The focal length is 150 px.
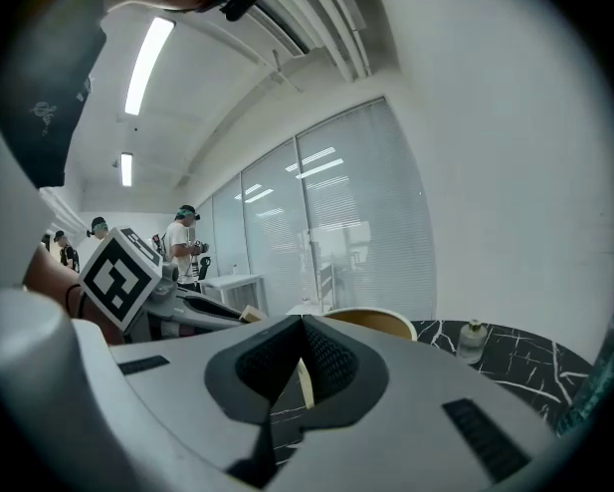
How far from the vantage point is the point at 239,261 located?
7.309 ft

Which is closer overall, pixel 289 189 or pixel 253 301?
pixel 289 189

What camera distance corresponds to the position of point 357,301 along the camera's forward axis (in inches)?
53.02

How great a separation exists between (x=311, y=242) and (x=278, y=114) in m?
1.81

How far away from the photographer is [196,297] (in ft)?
0.55

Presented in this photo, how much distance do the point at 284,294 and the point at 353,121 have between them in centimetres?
208.5

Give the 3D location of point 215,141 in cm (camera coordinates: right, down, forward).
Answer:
(-186.9, -212.0, 240.0)

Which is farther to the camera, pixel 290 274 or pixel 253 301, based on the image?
pixel 253 301

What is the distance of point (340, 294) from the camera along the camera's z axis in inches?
56.34

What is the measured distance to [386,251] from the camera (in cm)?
118.6

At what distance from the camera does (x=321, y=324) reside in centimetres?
9.4

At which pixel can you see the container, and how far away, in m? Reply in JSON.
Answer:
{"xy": [375, 322], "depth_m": 0.259}

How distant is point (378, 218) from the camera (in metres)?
1.20

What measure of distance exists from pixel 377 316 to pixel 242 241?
86.79 inches

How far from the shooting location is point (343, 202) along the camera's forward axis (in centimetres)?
135.2

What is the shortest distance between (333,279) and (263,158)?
1.81 meters

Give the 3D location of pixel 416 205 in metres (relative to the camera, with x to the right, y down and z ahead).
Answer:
(0.875, -0.317, 1.027)

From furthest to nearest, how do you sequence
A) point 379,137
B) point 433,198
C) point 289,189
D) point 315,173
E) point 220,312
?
point 289,189, point 315,173, point 379,137, point 433,198, point 220,312
